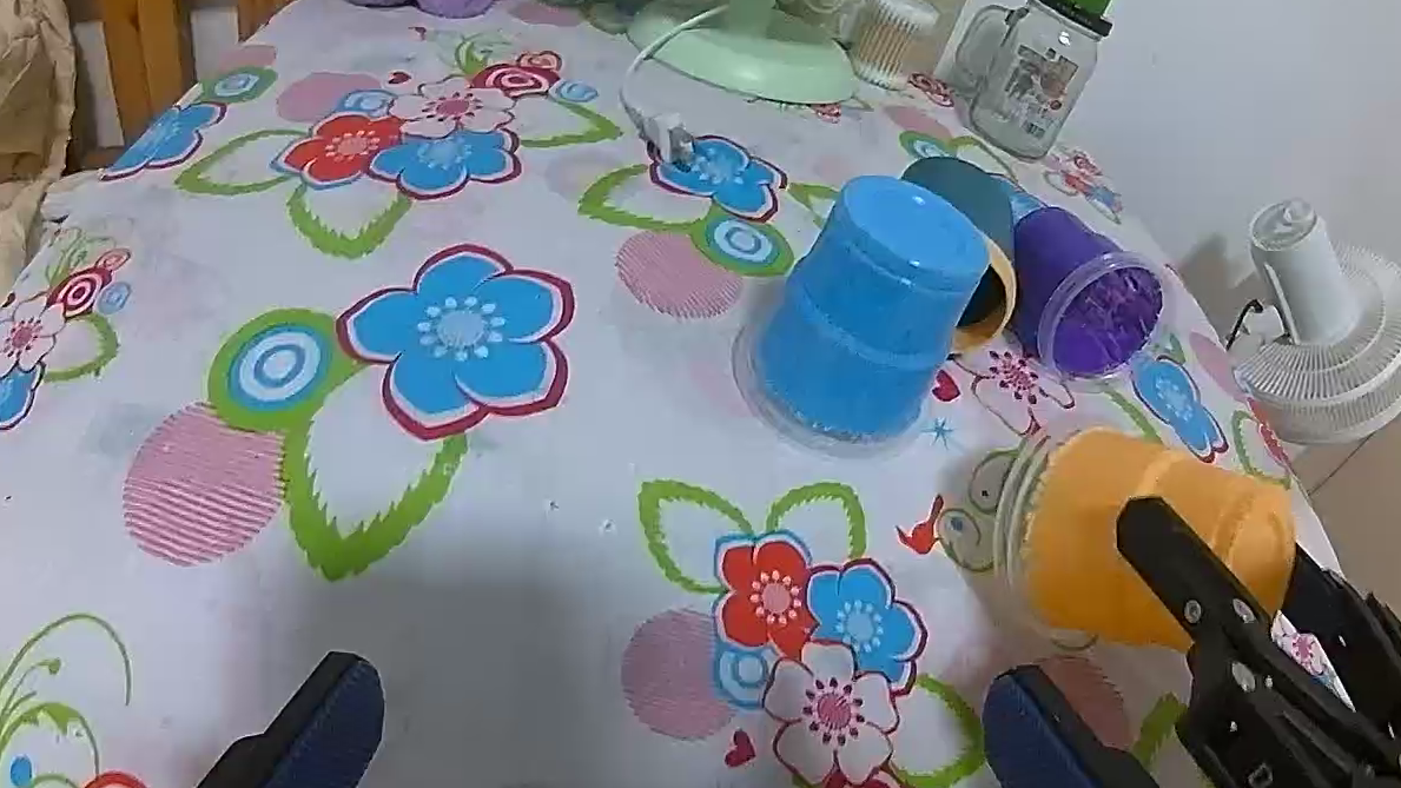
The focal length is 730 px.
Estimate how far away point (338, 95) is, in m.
0.338
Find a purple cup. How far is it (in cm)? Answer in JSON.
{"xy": [1065, 258], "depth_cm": 28.9}
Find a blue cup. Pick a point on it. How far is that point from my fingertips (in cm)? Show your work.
Where the fingertips would meet: pixel (674, 640), depth ≈ 13.1 cm
Blue cup: pixel (856, 338), depth ≈ 22.1 cm
Ahead = object depth − fingertip depth = 22.1 − 13.1 = 9.0 cm
Right of the fingertips ≈ 5.7 cm
Down from the fingertips ≈ -7.0 cm
Total distance = √(ahead² + right² + down²) = √(9.0² + 5.7² + (-7.0)²) = 12.7 cm
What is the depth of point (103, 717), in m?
0.137
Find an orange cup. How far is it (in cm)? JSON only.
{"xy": [1065, 503], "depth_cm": 19.8}
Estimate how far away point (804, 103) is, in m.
0.450
